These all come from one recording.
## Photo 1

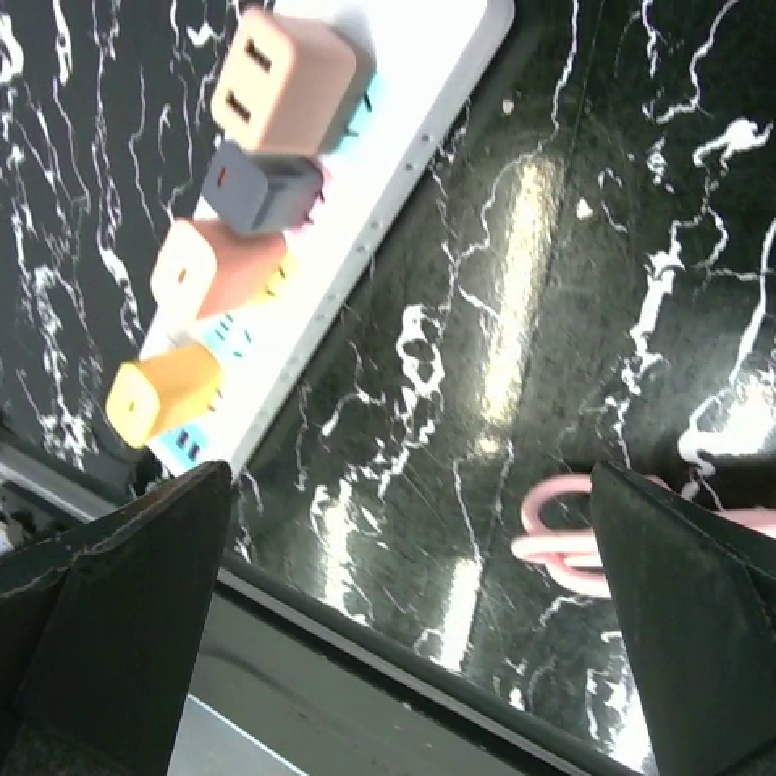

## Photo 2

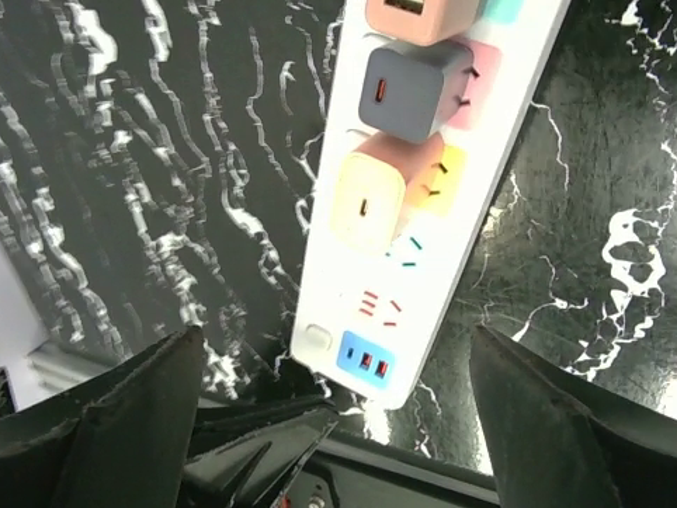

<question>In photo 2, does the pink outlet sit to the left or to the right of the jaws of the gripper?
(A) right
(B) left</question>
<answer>(A)</answer>
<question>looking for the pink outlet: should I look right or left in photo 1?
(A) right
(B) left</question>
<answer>(B)</answer>
